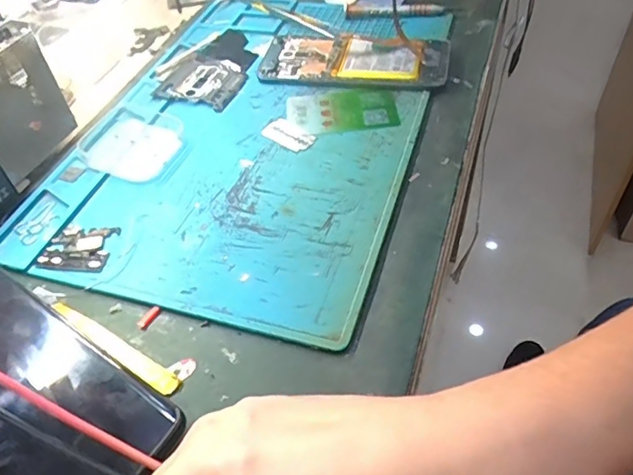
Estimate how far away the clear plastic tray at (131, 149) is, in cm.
40.6
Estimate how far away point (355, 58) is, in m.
0.451
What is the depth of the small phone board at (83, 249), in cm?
34.0
